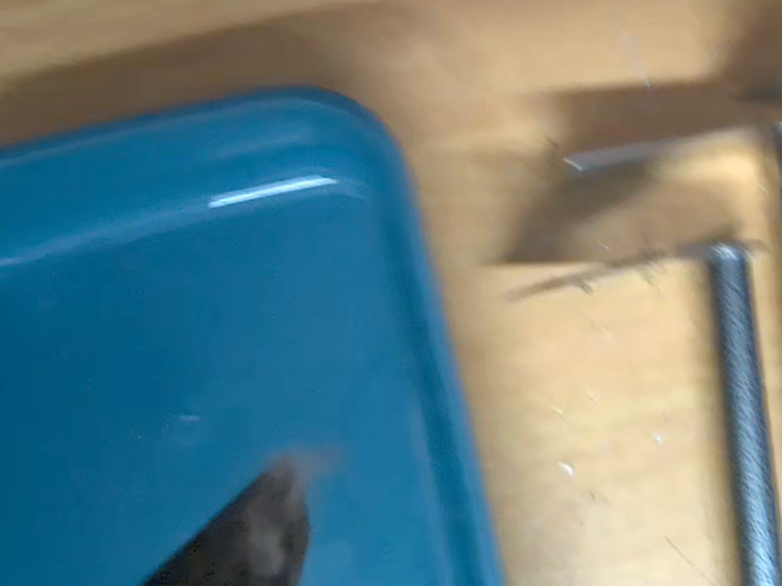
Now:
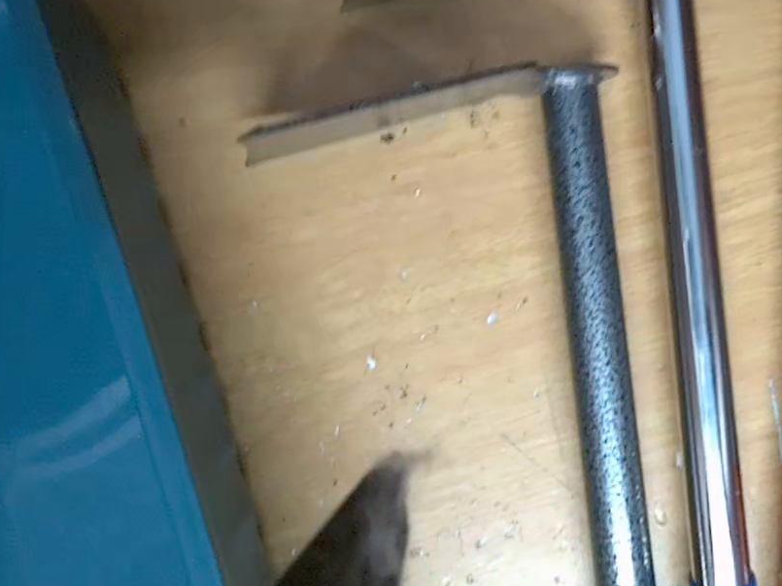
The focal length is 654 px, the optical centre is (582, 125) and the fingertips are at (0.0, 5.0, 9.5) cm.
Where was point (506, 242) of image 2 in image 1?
[671, 375]
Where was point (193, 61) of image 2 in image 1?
[446, 223]
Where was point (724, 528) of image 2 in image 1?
out of view
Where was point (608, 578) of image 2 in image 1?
out of view
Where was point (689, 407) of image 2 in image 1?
out of view
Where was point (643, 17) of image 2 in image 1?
[779, 207]
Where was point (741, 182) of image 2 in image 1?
out of view
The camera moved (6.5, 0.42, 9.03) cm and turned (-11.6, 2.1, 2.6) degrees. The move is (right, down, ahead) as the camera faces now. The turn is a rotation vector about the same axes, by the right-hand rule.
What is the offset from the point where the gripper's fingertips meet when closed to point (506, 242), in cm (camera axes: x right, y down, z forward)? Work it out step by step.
Match in image 1: (671, 375)
Lens distortion: small
Without the rotation = (671, 375) rotated by (11.6, -2.1, -2.6) degrees = (650, 228)
Parallax in x = 650 - 506 = 144 px
Pixels from centre = 650 - 582 = 68 px
Depth = (focal length * move right - pixels from centre * move ahead) / parallax = (654 * 6.5 - 68 * 9.03) / 144 = (4251 - 614.04) / 144 = 3636.96 / 144 = 25.3 cm
Right of the camera ~ -2.9 cm
Down from the camera ~ 4.2 cm
Offset = (right, down, depth) - fingertips = (-2.9, 4.2, 25.3) - (0.0, 5.0, 9.5) = (-2.9, -0.8, 15.8) cm
Between the fingers? no
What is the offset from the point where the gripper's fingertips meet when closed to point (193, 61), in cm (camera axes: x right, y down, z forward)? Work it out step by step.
Match in image 1: (446, 223)
Lens distortion: small
Without the rotation = (446, 223) rotated by (11.6, -2.1, -2.6) degrees = (424, 97)
Parallax in x = 424 - 193 = 231 px
Pixels from centre = 424 - 582 = -158 px
Depth = (focal length * move right - pixels from centre * move ahead) / parallax = (654 * 6.5 - (-158) * 9.03) / 231 = (4251 - (-1426.74)) / 231 = 5677.74 / 231 = 24.6 cm
Right of the camera = (x - centre x) * depth / focal length = (193 - 582) * 24.6 / 654 = -14.6 cm
Down from the camera = (y - centre y) * depth / focal length = (61 - 125) * 24.6 / 654 = -2.4 cm
Offset = (right, down, depth) - fingertips = (-14.6, -2.4, 24.6) - (0.0, 5.0, 9.5) = (-14.6, -7.4, 15.1) cm
Between the fingers? no
